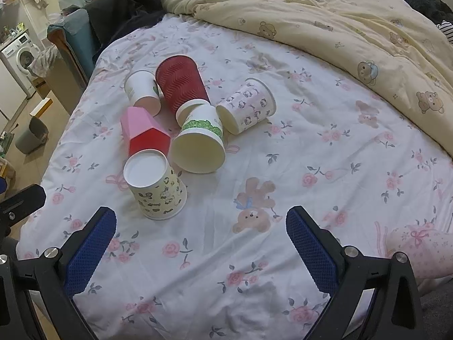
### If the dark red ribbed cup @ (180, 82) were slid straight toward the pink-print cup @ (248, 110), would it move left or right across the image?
right

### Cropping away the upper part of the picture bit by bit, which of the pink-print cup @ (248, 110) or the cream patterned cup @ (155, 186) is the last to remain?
the cream patterned cup

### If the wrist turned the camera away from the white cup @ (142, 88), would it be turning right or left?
right

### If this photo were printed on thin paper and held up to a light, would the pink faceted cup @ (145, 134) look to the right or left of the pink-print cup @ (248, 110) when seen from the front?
left

